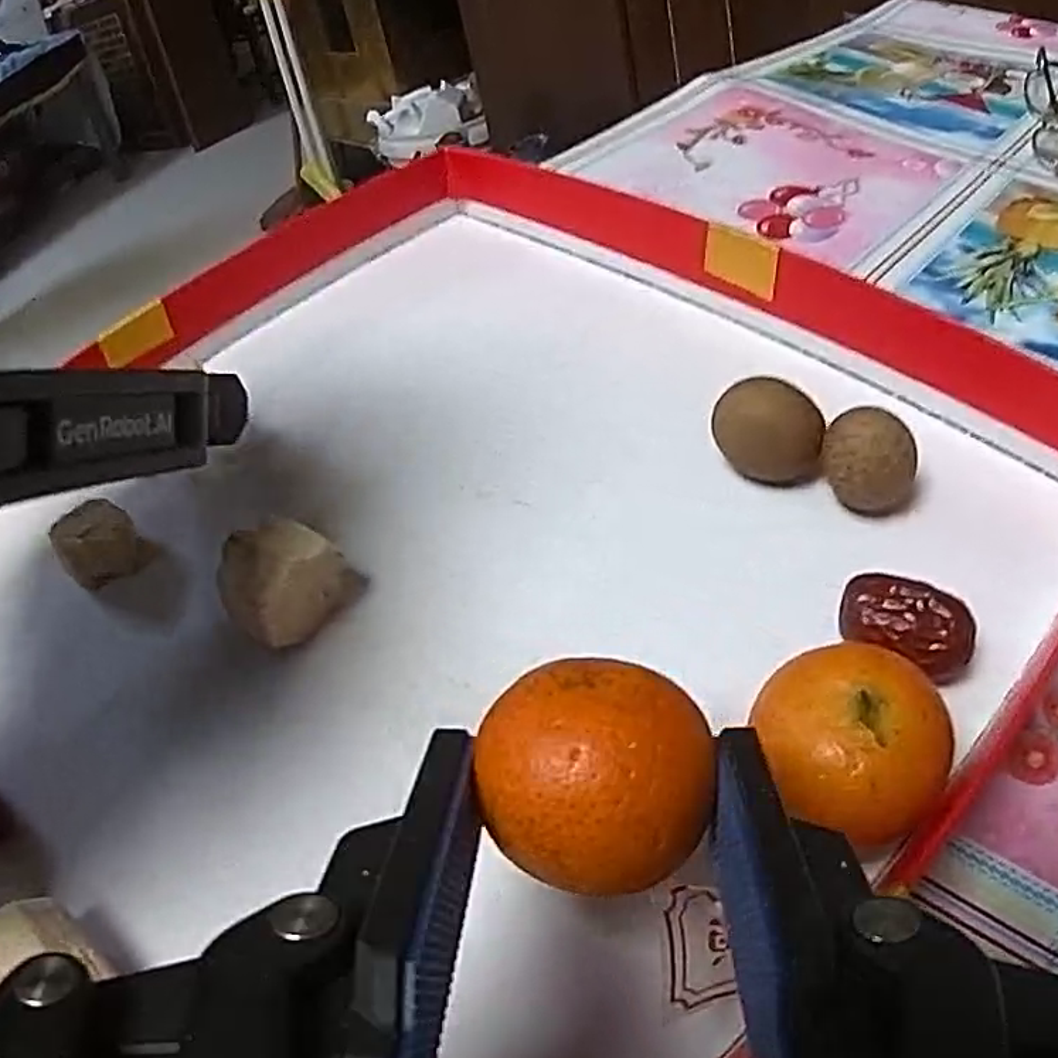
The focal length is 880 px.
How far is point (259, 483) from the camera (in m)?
0.214
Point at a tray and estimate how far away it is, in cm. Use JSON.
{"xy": [483, 360], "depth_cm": 23.7}
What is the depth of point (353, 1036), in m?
0.063
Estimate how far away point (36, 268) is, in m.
2.504
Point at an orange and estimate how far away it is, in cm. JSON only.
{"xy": [594, 764], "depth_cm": 10.1}
